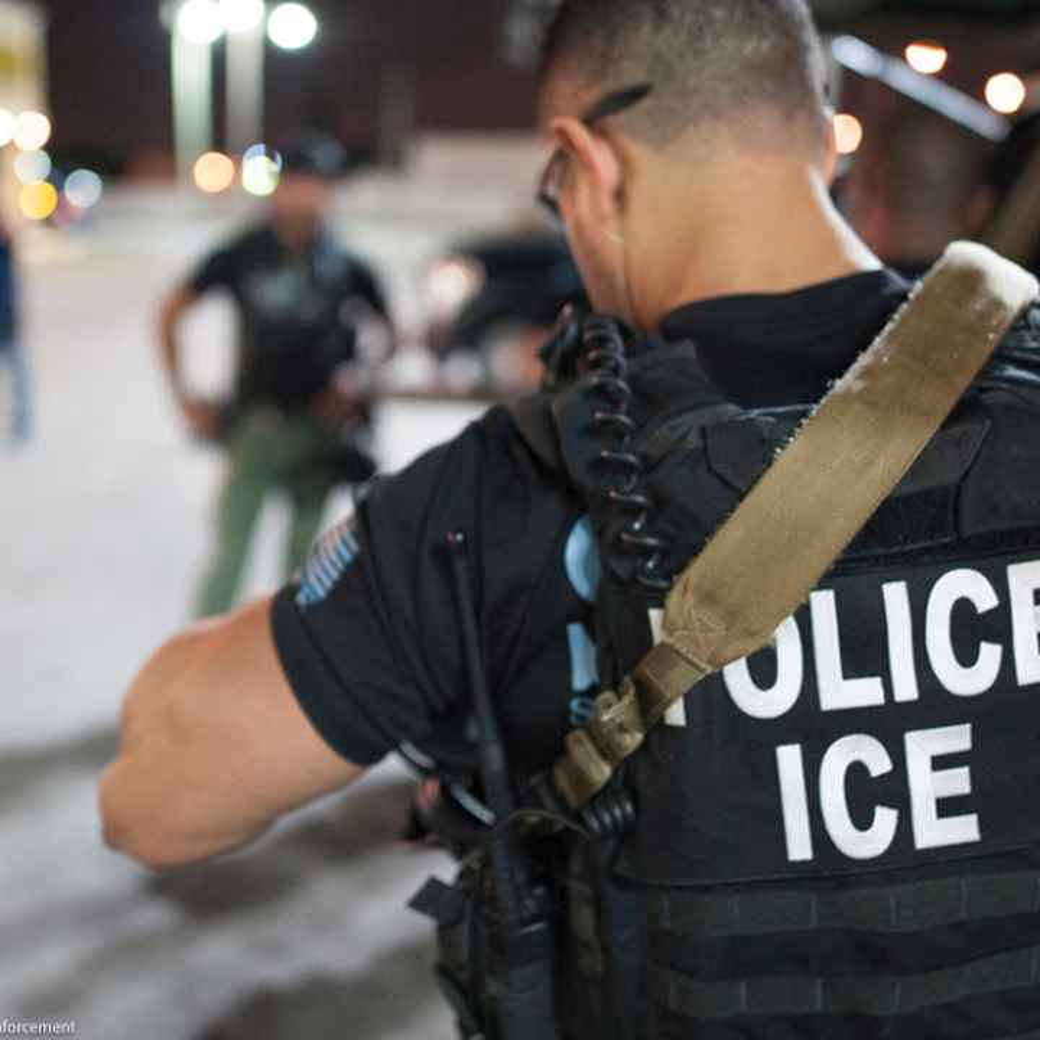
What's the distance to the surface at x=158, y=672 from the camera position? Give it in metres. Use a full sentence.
The depth of the surface at x=158, y=672 is 1.52 m.
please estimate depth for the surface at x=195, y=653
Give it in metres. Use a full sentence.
Measured from the camera, the surface at x=195, y=653 is 1.50 m away.
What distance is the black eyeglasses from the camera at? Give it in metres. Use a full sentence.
The black eyeglasses is at a depth of 1.54 m.
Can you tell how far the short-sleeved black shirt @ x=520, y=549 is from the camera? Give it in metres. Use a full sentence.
In camera coordinates, the short-sleeved black shirt @ x=520, y=549 has a depth of 1.44 m.
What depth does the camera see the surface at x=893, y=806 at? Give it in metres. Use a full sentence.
The z-distance from the camera to the surface at x=893, y=806 is 1.37 m.
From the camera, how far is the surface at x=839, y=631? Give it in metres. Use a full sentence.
From the lens, the surface at x=839, y=631 is about 1.36 m away.
